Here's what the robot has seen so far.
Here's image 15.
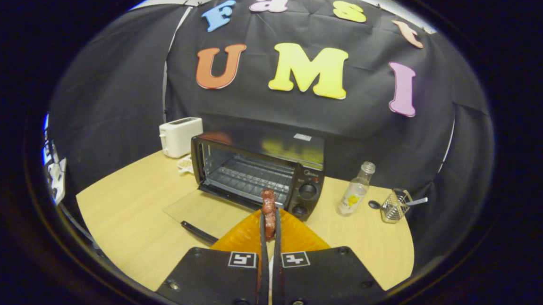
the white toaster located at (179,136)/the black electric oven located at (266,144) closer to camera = the black electric oven
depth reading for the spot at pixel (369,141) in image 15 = 602 mm
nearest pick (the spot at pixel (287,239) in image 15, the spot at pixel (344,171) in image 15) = the spot at pixel (287,239) in image 15
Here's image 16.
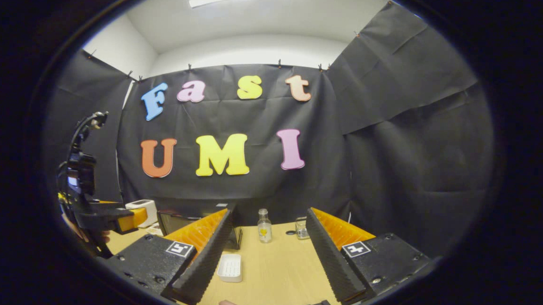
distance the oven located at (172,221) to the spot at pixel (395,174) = 1088 mm
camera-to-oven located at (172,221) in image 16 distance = 484 mm
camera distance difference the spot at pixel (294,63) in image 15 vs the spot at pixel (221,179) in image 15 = 122 mm
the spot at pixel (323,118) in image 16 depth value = 1045 mm
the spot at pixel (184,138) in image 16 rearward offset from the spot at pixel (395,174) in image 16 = 344 mm
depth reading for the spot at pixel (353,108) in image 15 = 580 mm
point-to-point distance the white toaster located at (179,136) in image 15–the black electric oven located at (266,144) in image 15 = 426 mm
